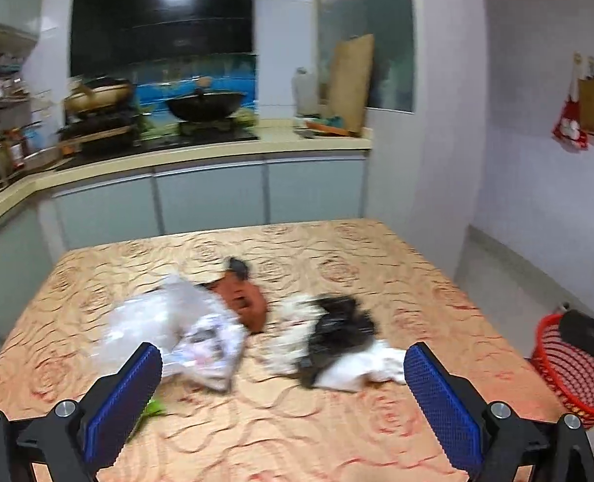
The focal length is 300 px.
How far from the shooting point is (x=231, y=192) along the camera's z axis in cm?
95.2

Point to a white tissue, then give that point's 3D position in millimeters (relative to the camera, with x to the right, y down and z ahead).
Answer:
[360,367], at (55, 107, 239)

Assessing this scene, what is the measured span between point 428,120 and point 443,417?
0.88 metres

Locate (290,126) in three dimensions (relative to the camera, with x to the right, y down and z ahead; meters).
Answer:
(-0.027, -0.574, 1.431)

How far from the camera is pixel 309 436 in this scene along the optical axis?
0.21m

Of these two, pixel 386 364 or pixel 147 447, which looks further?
pixel 386 364

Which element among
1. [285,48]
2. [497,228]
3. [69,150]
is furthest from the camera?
[497,228]

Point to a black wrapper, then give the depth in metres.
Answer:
[340, 330], 0.242 metres

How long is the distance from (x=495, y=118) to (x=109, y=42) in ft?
7.82

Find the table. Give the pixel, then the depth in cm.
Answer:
(281, 477), 17.2 cm

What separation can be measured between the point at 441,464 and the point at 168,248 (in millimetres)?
493

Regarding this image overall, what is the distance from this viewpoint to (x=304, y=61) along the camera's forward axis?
1333 millimetres

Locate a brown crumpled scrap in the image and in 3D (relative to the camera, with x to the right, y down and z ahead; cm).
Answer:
(249, 303), at (-4.9, 6.5, 30.6)

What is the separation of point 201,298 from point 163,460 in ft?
0.53

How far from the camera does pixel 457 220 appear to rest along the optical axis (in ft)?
3.21

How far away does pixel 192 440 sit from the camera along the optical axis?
0.637ft

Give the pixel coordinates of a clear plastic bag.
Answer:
(178, 330)

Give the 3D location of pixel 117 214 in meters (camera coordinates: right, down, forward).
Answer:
(-0.568, -0.094, 0.840)

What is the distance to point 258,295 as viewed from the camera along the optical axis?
0.32m

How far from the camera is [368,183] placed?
1.09 metres

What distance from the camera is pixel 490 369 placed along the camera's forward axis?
25.9 centimetres
